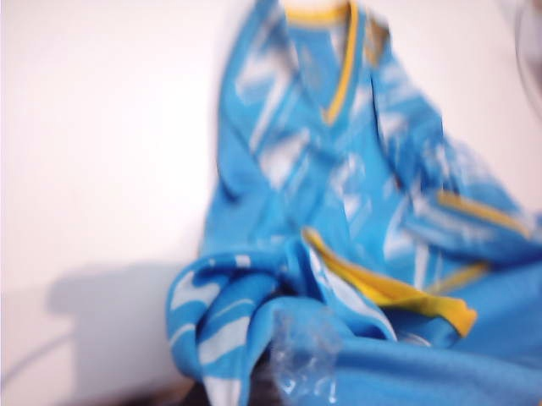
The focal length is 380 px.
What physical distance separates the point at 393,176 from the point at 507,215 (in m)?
0.118

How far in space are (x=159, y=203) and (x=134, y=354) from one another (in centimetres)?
9.6

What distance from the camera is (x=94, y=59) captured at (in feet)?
0.873

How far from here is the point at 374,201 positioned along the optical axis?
347 mm

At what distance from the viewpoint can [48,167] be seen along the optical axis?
233 millimetres

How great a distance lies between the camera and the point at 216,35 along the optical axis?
324mm

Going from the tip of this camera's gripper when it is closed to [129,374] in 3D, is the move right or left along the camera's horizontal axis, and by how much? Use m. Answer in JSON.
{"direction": "left", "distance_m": 0.077}

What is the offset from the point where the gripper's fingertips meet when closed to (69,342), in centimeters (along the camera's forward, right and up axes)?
(11.9, -10.6, -3.9)

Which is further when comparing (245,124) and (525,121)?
(525,121)

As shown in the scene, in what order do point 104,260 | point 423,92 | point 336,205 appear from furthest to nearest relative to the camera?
point 423,92
point 336,205
point 104,260

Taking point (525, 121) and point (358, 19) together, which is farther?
point (525, 121)

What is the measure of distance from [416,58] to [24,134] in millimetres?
426

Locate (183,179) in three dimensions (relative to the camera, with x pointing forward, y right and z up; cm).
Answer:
(27.5, -6.8, 1.7)

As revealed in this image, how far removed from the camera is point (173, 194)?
0.880 ft

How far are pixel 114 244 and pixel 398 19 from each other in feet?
1.407

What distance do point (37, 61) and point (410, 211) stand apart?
0.318m

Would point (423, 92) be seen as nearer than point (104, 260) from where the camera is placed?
No

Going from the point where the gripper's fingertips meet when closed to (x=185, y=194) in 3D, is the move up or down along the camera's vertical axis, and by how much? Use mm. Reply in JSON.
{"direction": "up", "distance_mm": 44}

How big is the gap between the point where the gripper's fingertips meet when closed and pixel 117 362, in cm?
16.3

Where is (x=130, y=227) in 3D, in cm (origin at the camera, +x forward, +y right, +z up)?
(24.8, -9.5, -1.5)

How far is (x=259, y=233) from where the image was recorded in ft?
0.872

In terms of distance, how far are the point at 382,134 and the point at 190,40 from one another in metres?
0.195

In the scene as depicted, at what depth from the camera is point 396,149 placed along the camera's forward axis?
377 mm

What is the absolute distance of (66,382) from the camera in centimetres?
20.8

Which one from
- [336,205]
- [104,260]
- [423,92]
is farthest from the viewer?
[423,92]

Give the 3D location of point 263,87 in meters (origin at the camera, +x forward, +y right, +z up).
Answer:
(0.321, -0.012, 0.098)

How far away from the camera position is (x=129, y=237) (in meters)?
0.246
